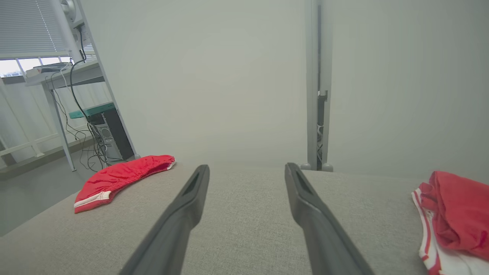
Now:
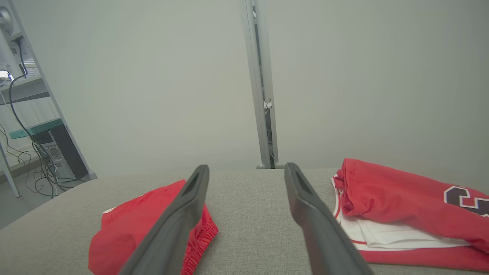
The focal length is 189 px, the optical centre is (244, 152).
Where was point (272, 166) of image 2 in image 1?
[319, 167]
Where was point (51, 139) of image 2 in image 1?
[103, 121]
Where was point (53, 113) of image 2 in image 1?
[106, 96]
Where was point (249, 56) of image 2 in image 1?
[307, 42]
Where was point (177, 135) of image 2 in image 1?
[219, 126]
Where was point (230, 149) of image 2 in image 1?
[273, 145]
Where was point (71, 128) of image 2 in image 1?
[122, 112]
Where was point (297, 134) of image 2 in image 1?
[353, 133]
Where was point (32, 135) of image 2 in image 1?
[87, 116]
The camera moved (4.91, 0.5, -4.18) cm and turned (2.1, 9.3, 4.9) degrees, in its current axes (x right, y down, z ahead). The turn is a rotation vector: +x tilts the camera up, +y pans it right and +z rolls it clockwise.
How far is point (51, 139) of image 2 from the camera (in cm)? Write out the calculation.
In image 1: (103, 121)
Lens distortion: too large to triangulate
Depth by eye ≈ 129.3 cm
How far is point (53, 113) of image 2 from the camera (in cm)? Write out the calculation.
In image 1: (106, 96)
Lens distortion: too large to triangulate
Depth by eye ≈ 188.1 cm
